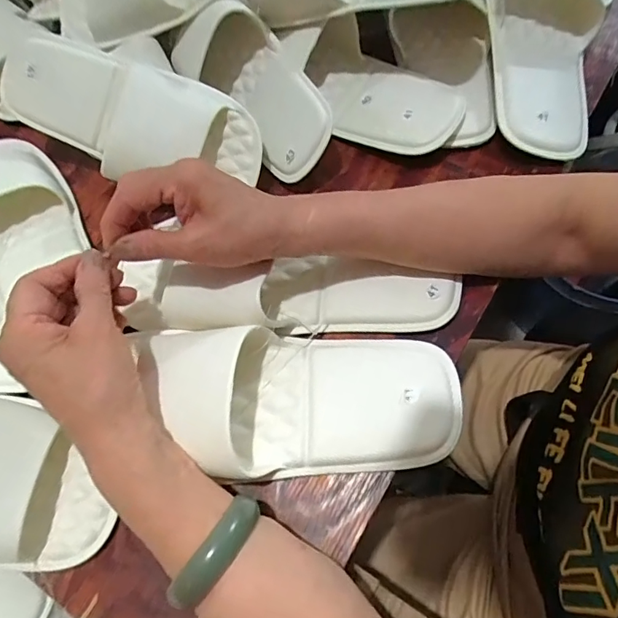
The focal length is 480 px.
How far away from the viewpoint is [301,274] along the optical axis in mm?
391

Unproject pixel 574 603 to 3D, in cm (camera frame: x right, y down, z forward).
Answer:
(14.2, 15.7, 24.8)

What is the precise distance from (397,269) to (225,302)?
131mm

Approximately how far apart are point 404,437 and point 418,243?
0.447 ft

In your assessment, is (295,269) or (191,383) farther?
(295,269)

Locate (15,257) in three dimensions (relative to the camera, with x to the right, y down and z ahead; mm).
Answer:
(-244, -43, 426)

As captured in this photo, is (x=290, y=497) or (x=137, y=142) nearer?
(x=290, y=497)

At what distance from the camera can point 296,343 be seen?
0.368 m

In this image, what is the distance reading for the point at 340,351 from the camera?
358 millimetres

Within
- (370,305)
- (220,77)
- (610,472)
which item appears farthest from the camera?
(220,77)

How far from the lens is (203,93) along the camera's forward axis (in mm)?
401

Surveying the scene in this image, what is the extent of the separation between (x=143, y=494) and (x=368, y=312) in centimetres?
19.5

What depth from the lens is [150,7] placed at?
0.422m

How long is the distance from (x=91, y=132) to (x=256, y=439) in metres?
0.303

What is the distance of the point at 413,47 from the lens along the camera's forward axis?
1.513 feet

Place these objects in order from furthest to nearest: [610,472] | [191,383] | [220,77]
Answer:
[220,77]
[191,383]
[610,472]

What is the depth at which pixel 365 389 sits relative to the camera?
0.344m

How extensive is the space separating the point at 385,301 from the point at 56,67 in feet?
1.131

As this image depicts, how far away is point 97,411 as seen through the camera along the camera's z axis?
0.273 meters

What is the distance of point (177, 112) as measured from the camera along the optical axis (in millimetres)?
393

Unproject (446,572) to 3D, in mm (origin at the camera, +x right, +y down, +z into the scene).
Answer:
(133, 252, 458)

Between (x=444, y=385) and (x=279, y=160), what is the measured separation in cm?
23.6

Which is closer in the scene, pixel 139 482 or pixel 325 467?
pixel 139 482
